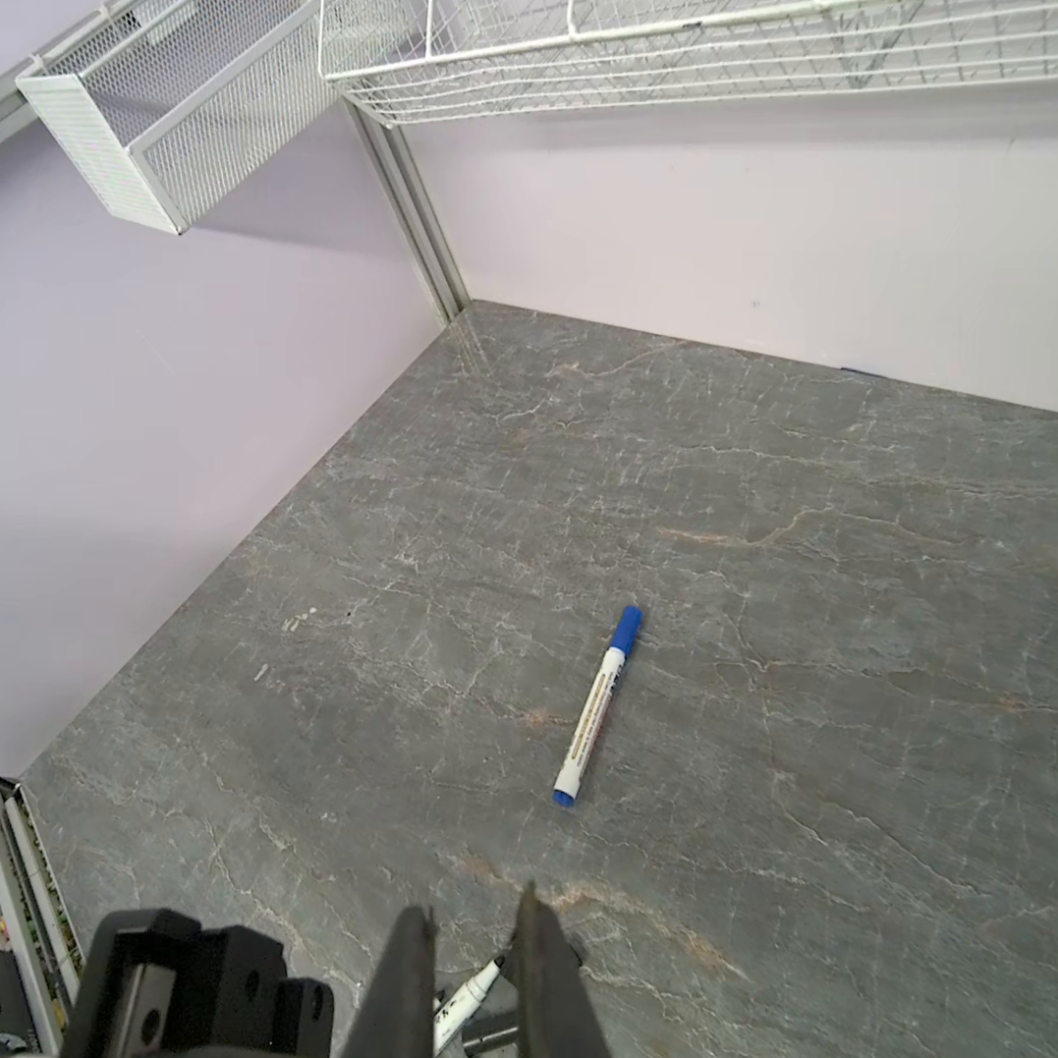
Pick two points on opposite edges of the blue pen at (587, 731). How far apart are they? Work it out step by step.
Real size ~ 14.0 cm
Endpoints: (560, 805), (635, 605)
Size in the image = sqrt((635 - 560)**2 + (805 - 605)**2) = 214 px
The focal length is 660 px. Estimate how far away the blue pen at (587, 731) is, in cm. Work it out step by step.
Distance from the camera = focal length * real size / size in the image = 660 * 14.0 / 214 = 43.2 cm
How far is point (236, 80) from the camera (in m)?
0.47
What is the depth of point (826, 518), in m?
0.47
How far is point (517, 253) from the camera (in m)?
0.72
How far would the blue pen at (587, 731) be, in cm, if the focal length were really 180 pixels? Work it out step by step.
Distance from the camera = focal length * real size / size in the image = 180 * 14.0 / 214 = 11.8 cm
